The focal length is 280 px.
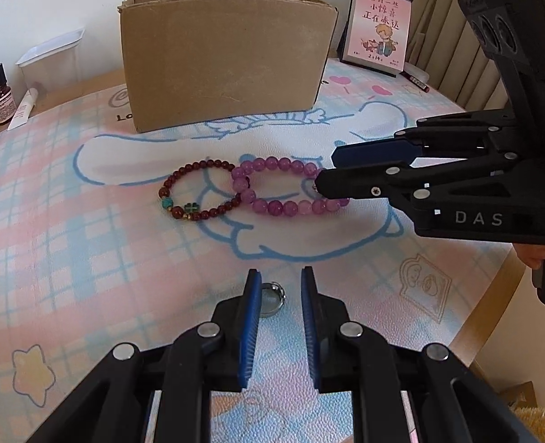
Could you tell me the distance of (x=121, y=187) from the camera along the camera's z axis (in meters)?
0.18

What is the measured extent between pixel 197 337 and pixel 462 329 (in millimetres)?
163

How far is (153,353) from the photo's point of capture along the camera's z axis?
7.2 centimetres

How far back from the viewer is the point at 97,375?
0.06 m

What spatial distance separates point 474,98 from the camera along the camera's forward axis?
43.2 cm

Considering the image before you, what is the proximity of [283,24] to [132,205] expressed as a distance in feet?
0.59

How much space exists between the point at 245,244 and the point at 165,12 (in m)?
0.17

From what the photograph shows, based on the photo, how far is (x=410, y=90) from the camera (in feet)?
1.25

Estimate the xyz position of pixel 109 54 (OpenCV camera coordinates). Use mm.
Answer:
(-247, -245, 305)

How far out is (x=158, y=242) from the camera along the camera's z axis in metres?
0.16

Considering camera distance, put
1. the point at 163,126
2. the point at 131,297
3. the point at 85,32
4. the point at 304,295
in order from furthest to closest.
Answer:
the point at 85,32 → the point at 163,126 → the point at 131,297 → the point at 304,295

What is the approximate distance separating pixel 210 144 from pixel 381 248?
0.508 ft

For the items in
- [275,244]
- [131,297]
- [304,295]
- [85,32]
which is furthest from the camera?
[85,32]

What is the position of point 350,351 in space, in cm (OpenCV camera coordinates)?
(2.2, 3.8, 7.2)

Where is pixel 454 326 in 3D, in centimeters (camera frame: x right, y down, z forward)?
(11.4, 6.8, 14.0)

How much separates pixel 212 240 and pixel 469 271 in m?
0.19

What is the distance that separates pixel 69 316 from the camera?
0.12m

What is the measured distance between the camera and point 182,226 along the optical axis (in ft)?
0.54

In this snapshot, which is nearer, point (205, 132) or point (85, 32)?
point (205, 132)

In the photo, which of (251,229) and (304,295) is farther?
(251,229)

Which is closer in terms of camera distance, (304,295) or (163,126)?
(304,295)

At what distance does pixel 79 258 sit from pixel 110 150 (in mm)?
104

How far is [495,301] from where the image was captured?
0.16 metres
